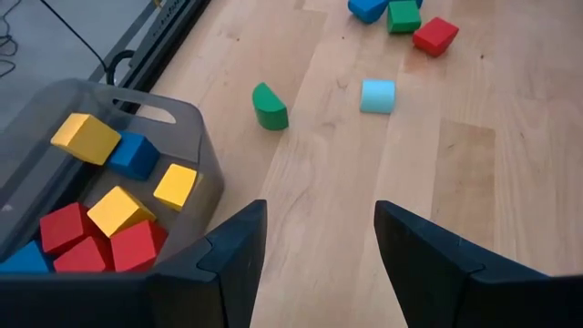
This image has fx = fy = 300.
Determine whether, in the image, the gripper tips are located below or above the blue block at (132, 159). Below.
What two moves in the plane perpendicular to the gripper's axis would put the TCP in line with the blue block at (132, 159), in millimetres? 146 mm to the left, 23 mm down.
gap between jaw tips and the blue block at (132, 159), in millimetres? 201 mm.
